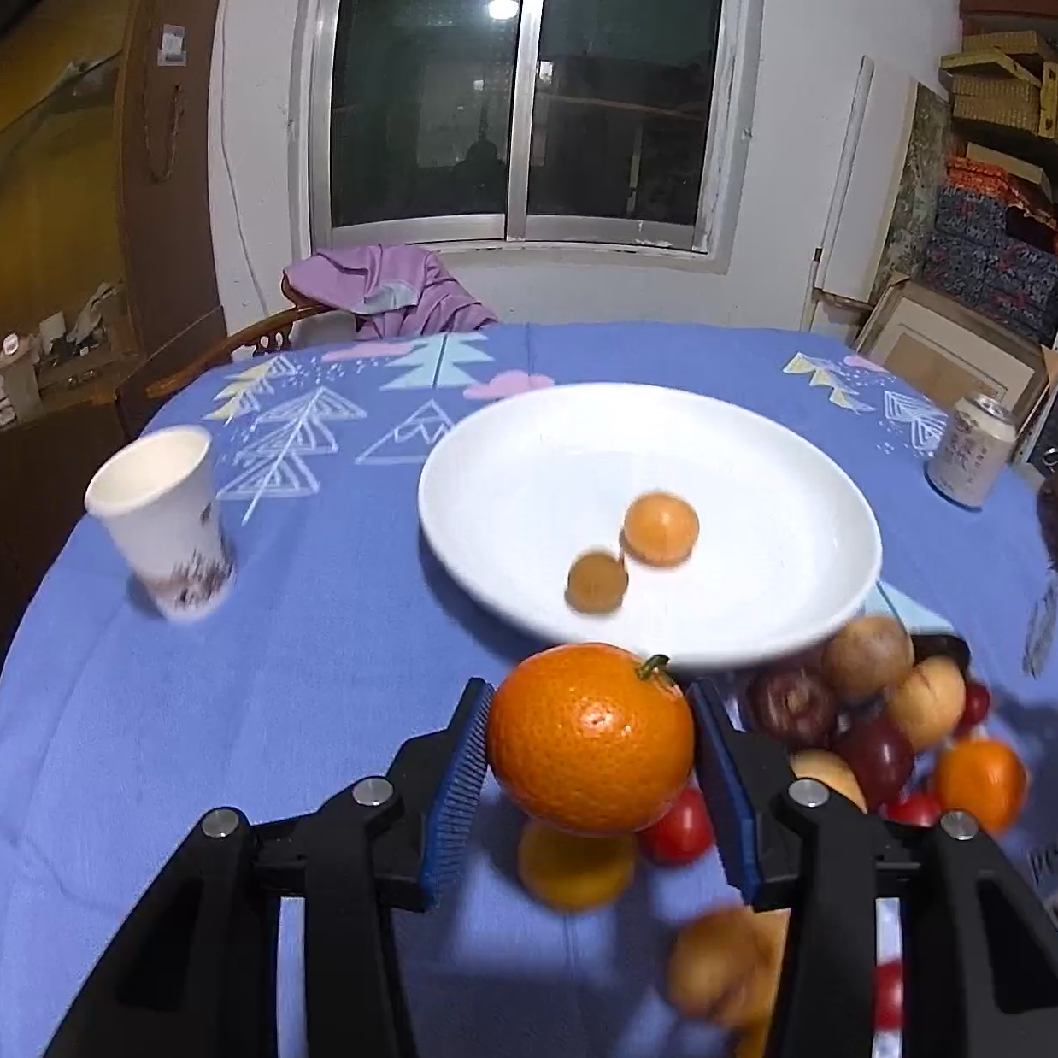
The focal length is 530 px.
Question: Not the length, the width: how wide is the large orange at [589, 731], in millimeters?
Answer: 42 mm

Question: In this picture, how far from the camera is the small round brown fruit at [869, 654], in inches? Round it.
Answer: 8 in

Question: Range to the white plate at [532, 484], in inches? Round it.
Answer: 13 in

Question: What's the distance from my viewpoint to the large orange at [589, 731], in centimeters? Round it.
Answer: 10 cm

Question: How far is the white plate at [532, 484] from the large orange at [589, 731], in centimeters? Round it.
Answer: 24 cm

